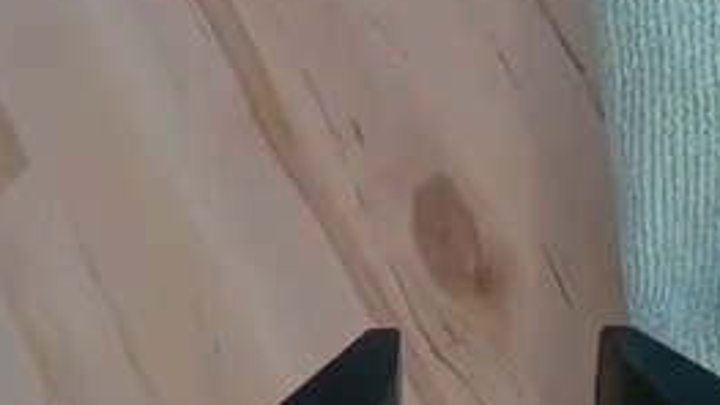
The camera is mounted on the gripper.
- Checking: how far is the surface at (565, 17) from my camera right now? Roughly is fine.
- The depth is 19 centimeters.
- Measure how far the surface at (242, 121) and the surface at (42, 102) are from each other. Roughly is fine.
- I'd say 8 centimeters.
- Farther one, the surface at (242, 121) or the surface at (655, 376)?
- The surface at (242, 121).
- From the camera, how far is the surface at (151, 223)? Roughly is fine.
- Roughly 26 centimeters from the viewpoint.
